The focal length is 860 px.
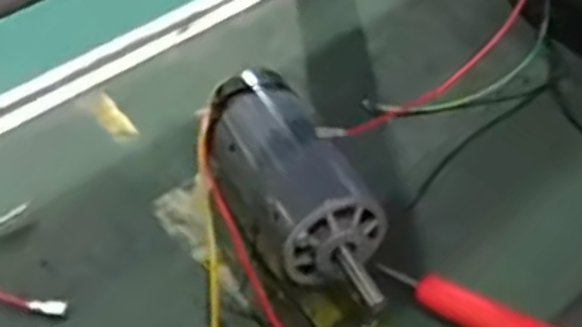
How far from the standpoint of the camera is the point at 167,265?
1.847 ft

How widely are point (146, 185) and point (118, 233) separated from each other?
4.9 centimetres

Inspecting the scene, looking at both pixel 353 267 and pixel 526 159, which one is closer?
pixel 353 267

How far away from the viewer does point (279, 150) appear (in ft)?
1.860

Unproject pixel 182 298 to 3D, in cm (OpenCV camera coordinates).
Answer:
(-6.8, 8.4, 53.9)

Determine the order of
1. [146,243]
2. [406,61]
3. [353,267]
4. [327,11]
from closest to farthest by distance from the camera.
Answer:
[353,267]
[146,243]
[406,61]
[327,11]

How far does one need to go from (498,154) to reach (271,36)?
0.217 meters

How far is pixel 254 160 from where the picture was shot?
1.877 ft

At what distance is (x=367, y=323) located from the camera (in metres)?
0.527

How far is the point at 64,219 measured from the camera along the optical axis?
0.592 m

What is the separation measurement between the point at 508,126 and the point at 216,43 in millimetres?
244

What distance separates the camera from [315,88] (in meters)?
0.687

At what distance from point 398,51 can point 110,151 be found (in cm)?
24.6

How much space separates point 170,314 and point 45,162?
0.556 ft

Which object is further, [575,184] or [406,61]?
[406,61]

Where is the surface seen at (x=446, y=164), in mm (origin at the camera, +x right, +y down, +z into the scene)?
(117, 1, 647)

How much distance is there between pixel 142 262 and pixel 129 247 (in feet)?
0.054

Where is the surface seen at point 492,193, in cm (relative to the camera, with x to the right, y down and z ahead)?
(14.8, 2.2, 63.4)

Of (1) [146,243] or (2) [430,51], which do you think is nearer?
(1) [146,243]

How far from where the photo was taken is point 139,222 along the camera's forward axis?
1.937 feet

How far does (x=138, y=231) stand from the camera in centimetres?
58.4

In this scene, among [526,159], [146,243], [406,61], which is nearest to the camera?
[146,243]

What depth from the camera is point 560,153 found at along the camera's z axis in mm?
644
